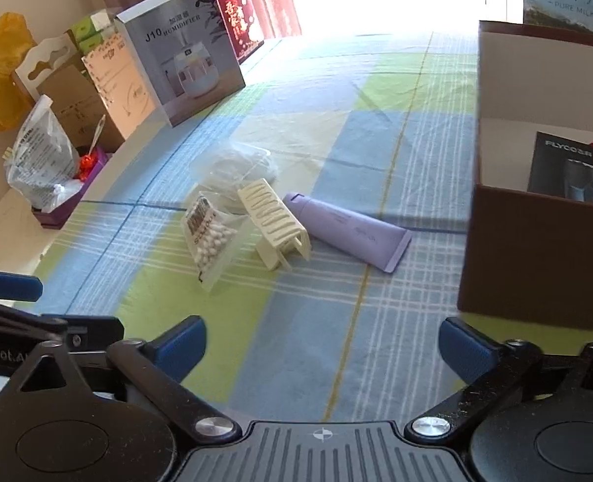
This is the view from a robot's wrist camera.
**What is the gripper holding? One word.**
Nothing

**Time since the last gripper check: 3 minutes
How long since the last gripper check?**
It has been 3 minutes since the last gripper check.

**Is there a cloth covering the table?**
Yes, a checked one.

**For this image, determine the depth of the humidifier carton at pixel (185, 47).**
about 0.454 m

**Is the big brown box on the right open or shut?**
Open

